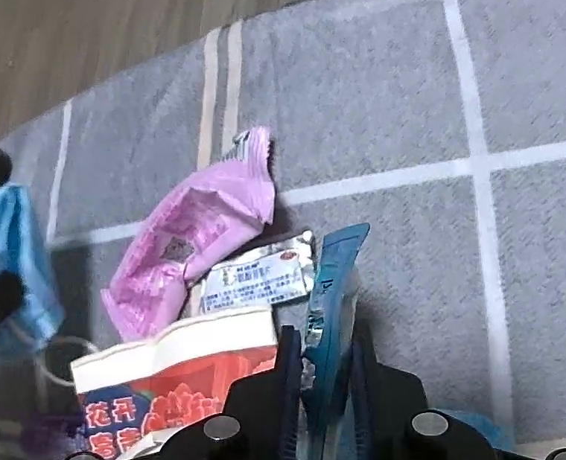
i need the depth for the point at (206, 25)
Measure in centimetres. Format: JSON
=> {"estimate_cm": 58.9}
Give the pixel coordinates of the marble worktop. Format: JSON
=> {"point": null}
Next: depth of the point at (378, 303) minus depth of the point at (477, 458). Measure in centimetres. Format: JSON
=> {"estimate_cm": 11.4}
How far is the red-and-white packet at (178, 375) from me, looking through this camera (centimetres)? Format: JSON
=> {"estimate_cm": 18.1}
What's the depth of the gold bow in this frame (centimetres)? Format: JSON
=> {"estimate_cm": null}
